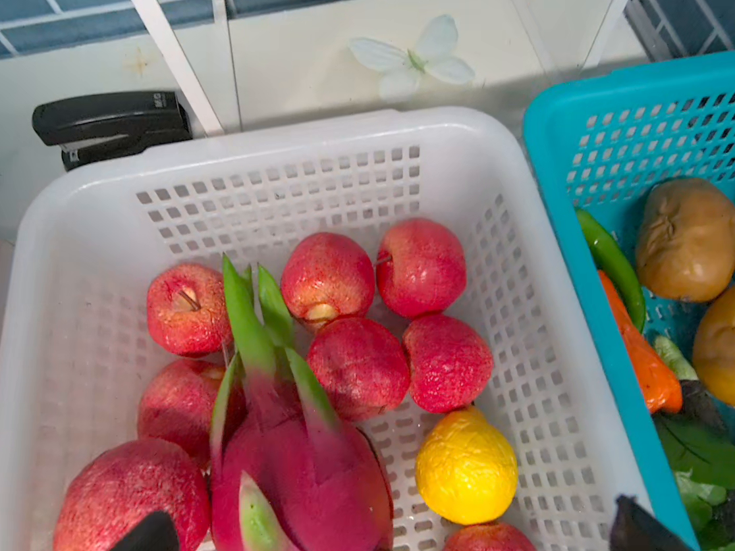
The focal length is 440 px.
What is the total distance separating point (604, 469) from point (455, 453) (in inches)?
2.79

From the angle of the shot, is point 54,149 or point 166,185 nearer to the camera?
point 166,185

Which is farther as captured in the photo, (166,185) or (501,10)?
(501,10)

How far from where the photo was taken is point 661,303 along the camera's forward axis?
1.032ft

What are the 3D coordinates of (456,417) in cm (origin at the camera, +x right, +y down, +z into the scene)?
(5.0, 7.3, 24.5)

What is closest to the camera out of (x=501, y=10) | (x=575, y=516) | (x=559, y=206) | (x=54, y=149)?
(x=575, y=516)

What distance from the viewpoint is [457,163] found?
0.264 meters

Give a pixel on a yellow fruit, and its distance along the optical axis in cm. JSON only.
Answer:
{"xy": [465, 468], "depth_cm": 22.4}

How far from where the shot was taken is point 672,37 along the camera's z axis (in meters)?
0.463

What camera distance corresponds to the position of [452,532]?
266mm

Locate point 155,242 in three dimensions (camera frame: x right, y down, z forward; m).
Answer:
(-0.131, -0.019, 0.282)

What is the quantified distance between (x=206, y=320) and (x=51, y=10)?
14.50 inches

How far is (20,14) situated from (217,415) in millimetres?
435

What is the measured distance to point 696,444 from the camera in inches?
8.31

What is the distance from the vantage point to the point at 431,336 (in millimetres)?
253

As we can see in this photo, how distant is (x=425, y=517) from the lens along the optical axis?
10.59 inches

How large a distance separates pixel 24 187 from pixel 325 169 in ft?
0.904

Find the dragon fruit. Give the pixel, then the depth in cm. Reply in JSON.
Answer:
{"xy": [303, 504], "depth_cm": 19.1}

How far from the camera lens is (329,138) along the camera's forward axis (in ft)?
0.819
